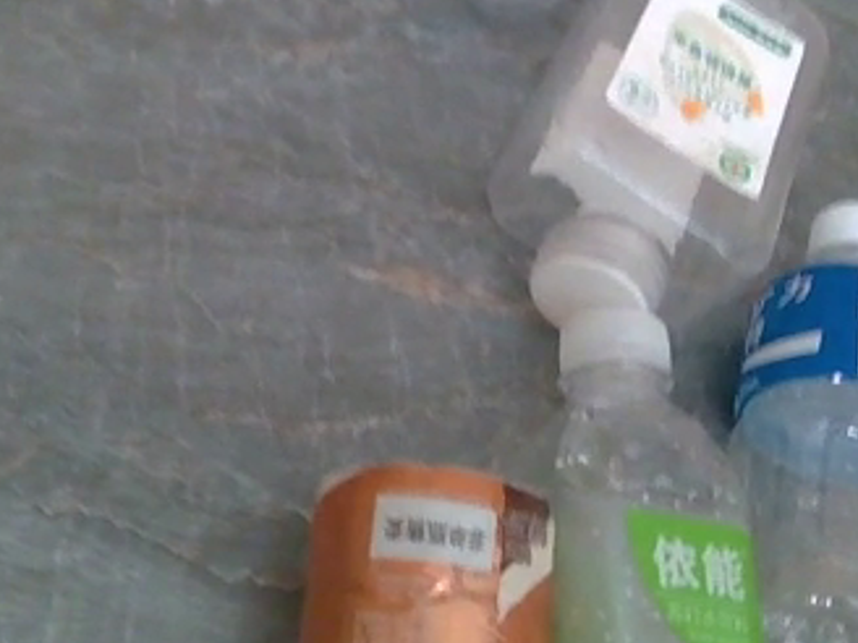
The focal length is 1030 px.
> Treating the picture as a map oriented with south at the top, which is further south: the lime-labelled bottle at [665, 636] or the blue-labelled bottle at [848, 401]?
The blue-labelled bottle
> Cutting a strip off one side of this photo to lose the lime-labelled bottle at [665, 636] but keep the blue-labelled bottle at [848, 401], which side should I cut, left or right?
Left
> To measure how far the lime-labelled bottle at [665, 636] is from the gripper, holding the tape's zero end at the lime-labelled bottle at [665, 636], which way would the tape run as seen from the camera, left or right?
Left
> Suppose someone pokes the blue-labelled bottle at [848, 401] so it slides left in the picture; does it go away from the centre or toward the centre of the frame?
Toward the centre
